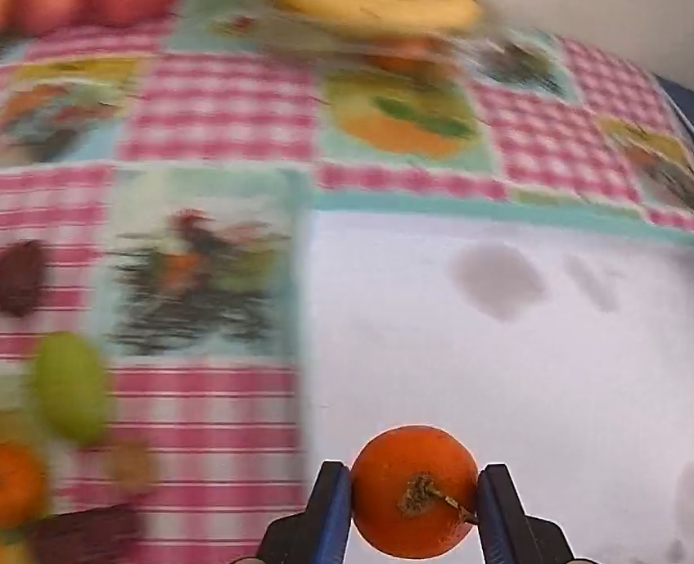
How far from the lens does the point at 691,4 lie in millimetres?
414

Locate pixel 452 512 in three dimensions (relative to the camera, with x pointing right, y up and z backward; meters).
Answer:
(0.025, -0.057, -0.112)

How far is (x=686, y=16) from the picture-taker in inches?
16.94

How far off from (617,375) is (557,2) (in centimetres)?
40.5

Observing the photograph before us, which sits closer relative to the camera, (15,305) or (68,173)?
(15,305)

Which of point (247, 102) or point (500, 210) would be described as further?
point (247, 102)

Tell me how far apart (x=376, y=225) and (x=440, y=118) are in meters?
0.121

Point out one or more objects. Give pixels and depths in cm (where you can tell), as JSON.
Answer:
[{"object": "stalk", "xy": [444, 499], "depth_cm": 11.3}, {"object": "green mango", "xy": [71, 386], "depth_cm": 18.7}, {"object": "clear box", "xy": [354, 43]}, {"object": "loose mandarin", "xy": [6, 482], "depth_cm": 16.4}, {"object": "white tray", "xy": [529, 340], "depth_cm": 26.5}]

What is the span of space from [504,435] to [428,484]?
5.43 inches

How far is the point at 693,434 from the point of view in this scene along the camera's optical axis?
0.253m

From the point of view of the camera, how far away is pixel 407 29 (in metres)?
0.319

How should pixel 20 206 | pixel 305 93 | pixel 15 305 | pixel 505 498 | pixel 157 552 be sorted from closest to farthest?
pixel 505 498
pixel 157 552
pixel 15 305
pixel 20 206
pixel 305 93

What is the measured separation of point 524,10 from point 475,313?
37.8cm

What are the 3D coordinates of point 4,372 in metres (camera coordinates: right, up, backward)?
(-0.178, -0.039, -0.212)

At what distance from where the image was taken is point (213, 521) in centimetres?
19.8

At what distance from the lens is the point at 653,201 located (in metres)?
0.347

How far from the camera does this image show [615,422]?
0.814 ft

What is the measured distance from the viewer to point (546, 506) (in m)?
0.219
